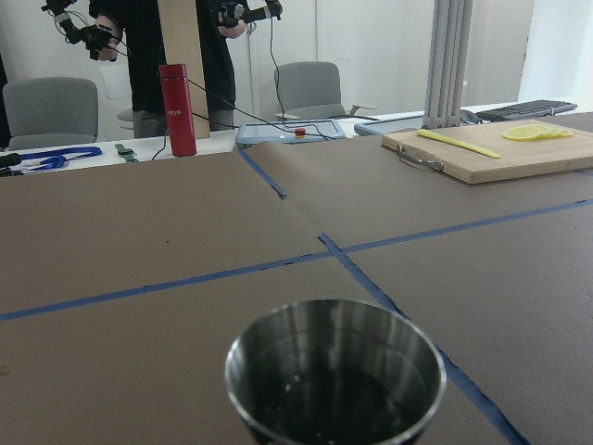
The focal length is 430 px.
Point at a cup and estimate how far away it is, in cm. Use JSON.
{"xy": [324, 371], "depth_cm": 20.4}
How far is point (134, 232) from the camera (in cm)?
45.0
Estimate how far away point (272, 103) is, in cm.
265.8
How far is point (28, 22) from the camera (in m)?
2.052
